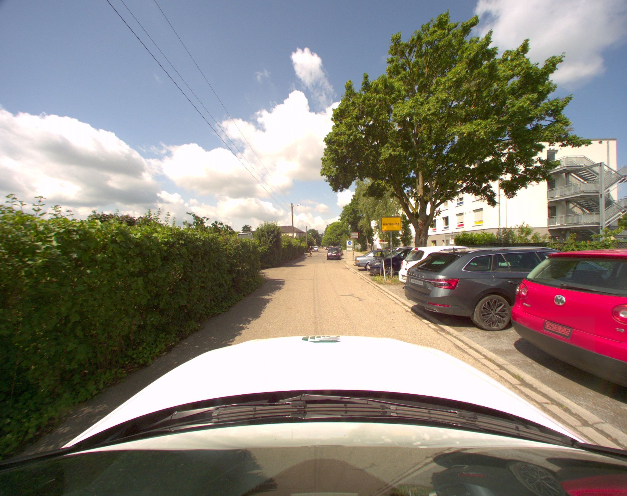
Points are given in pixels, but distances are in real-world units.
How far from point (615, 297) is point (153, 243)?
18.0ft

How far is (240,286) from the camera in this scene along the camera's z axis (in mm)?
7252

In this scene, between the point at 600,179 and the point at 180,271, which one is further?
the point at 600,179

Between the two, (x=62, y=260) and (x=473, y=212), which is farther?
(x=473, y=212)

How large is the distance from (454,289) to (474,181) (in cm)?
799

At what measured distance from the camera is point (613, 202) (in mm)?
24238

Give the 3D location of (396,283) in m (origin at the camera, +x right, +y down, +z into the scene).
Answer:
(3.23, 1.52, 9.67)

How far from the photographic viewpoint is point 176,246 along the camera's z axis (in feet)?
14.9

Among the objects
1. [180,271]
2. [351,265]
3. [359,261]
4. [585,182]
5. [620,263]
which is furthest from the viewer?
[585,182]

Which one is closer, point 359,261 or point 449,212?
point 359,261

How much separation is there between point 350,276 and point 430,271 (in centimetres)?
798

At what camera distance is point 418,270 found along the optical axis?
4.96 metres

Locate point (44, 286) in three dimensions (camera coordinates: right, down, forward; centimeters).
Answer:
(-258, 37, 222)

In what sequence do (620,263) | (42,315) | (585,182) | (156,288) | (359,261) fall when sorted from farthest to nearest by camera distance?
(585,182) > (359,261) > (156,288) > (620,263) > (42,315)

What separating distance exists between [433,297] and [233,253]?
5339 millimetres

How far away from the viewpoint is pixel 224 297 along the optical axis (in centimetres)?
643

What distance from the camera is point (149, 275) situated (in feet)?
11.5

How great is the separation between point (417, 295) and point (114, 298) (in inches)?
194

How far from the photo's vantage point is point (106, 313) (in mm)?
2722

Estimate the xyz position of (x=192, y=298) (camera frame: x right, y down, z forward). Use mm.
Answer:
(-2385, 965, 4476)

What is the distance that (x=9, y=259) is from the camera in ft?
6.26

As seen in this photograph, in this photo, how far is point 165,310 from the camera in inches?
158

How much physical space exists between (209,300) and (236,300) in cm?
149
